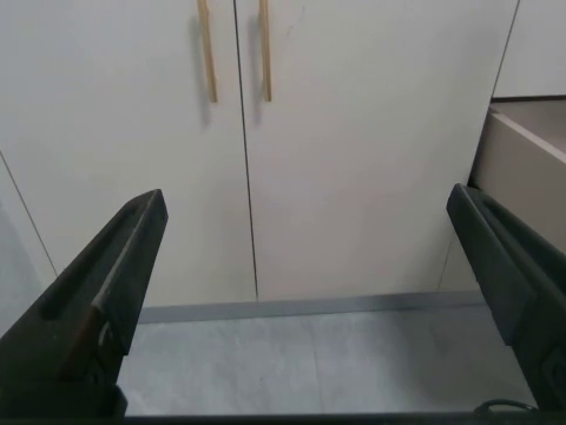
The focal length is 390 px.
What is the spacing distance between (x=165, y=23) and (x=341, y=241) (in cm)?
50.0

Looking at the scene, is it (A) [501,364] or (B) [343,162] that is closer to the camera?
(B) [343,162]

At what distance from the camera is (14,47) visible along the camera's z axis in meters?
0.526

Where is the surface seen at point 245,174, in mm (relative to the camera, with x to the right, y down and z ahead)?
(-65, -67, 676)

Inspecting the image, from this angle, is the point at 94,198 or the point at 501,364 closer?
the point at 94,198

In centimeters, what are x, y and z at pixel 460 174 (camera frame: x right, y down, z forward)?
(33.2, -7.2, 71.8)

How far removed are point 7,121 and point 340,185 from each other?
55.0 centimetres

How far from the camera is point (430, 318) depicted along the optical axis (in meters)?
0.975

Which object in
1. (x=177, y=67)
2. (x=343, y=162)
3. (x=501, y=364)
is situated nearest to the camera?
(x=177, y=67)

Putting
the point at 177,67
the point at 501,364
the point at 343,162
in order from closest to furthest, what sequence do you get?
the point at 177,67, the point at 343,162, the point at 501,364

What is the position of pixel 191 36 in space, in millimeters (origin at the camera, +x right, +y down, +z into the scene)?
(-128, -247, 538)

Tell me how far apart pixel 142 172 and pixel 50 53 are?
0.701 ft

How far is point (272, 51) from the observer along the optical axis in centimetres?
56.1

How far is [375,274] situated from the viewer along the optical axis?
855 mm

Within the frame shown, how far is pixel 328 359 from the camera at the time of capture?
35.61 inches

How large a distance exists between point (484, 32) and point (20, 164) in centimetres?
75.7

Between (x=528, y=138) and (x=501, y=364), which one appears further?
(x=501, y=364)

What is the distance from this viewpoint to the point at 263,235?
761mm

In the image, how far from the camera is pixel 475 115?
25.60 inches

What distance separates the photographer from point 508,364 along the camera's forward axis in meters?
0.877

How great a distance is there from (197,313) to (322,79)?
655 millimetres

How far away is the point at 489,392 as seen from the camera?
83.5 centimetres

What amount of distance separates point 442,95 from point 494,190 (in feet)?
0.668
